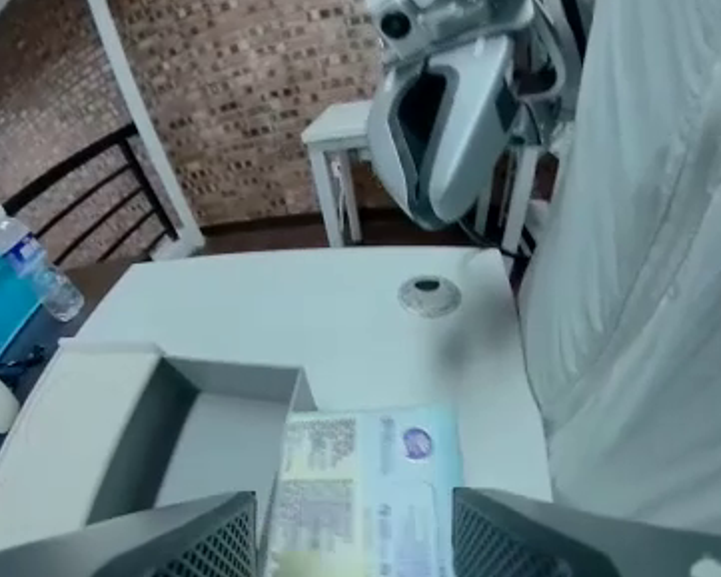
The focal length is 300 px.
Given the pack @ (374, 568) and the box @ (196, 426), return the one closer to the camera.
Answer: pack
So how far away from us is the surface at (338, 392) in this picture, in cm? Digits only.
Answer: 24.6
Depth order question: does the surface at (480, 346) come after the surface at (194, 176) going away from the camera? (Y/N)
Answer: N
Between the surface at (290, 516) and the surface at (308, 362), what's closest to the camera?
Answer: surface at (290, 516)
